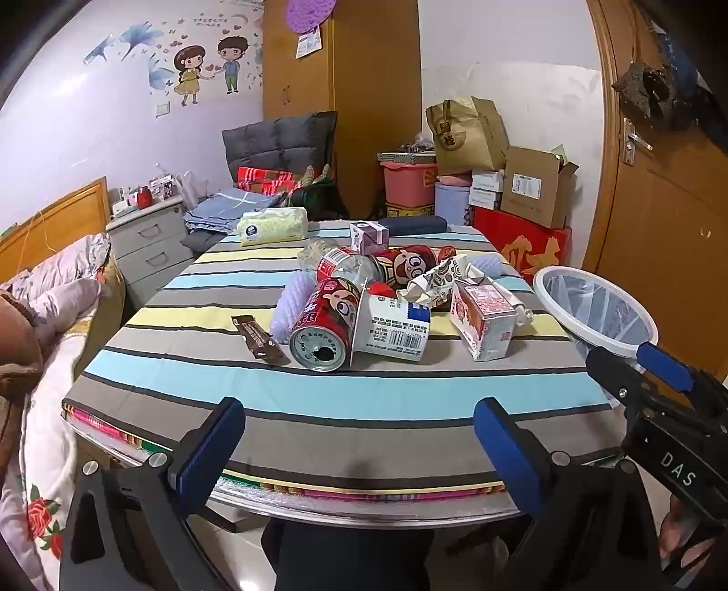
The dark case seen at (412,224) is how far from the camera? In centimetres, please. approximately 52.6 centimetres
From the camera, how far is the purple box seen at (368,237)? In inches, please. approximately 13.4 inches
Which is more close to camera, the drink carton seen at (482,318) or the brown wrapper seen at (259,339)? the drink carton
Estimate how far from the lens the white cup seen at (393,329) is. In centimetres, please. approximately 21.7 centimetres
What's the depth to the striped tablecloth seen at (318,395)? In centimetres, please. approximately 21.1 centimetres
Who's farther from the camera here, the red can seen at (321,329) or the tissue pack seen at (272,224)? the tissue pack
